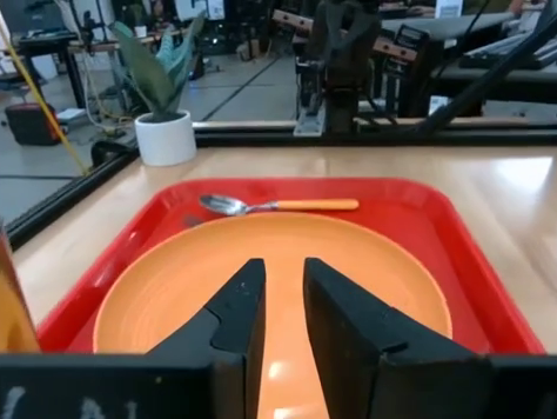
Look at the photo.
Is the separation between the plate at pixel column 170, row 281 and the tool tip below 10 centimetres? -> No.
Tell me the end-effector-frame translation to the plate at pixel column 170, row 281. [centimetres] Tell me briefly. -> Go 8.0 centimetres left, 11.4 centimetres down and 19.9 centimetres forward.
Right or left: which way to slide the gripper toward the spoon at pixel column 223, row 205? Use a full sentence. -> The spoon at pixel column 223, row 205 is positioned to the gripper's left.
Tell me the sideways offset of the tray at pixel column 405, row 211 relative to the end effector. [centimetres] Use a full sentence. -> For the fingers to line up with the tray at pixel column 405, row 211, the hand should shift 17.3 centimetres right.
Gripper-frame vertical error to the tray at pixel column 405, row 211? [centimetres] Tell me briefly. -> It's 9.2 centimetres down in the gripper's frame.
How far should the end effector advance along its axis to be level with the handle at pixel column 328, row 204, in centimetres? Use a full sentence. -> For the fingertips to be even with the handle at pixel column 328, row 204, the arm must advance 34.6 centimetres.
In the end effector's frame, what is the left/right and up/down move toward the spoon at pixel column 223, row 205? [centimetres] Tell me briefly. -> Move the gripper 4.3 centimetres left and 9.4 centimetres down.
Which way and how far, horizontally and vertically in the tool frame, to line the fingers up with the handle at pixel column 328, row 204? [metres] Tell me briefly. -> Move the gripper 0.085 metres right and 0.090 metres down.
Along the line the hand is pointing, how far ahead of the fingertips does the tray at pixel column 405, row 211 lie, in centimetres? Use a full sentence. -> The gripper's remaining advance to be level with the tray at pixel column 405, row 211 is 32.7 centimetres.
